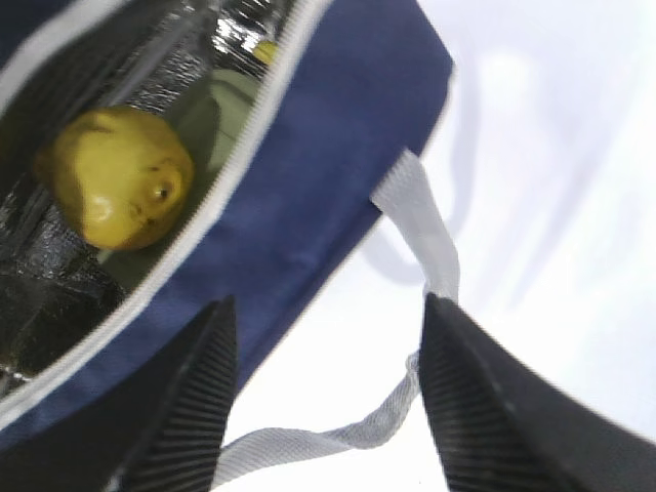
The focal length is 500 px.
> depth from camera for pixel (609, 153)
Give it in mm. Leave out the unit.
367
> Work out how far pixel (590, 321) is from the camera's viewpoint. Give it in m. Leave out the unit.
0.336
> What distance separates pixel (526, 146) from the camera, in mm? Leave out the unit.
377
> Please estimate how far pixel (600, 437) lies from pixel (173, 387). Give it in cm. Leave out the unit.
6.2
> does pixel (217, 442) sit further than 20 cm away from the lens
No
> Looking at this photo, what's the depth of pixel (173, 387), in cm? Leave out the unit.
8.1
